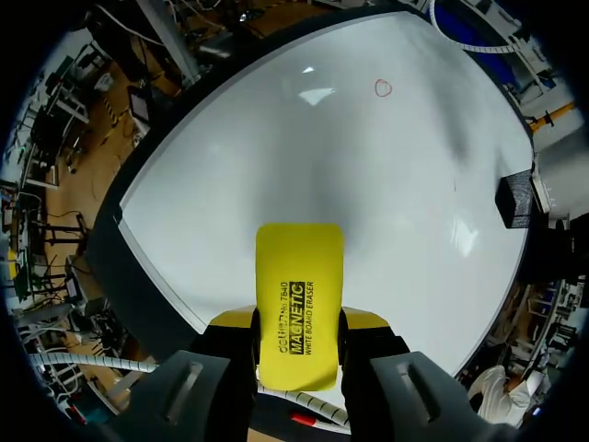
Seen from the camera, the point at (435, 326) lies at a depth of 18 cm.
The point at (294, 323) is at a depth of 9 cm.
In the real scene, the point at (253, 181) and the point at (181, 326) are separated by 19 cm, point to point.
